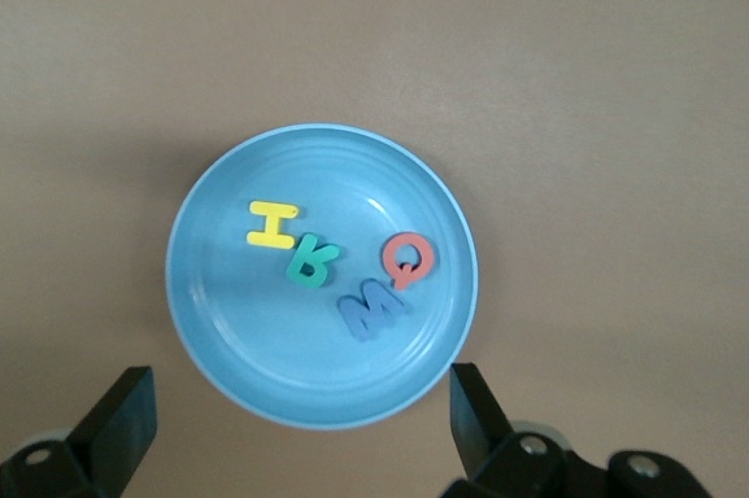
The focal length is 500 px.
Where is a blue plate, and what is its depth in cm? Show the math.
Pixel: (271, 339)
Edges: (166, 276), (477, 276)
Size in pixels = 477 − 166 = 311 px
Physical size ≈ 19.6 cm
Depth = focal length × physical size / size in pixels = 500 × 19.6 / 311 = 31.5 cm
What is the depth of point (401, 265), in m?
0.328
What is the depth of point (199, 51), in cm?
33.4
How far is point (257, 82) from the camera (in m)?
0.333
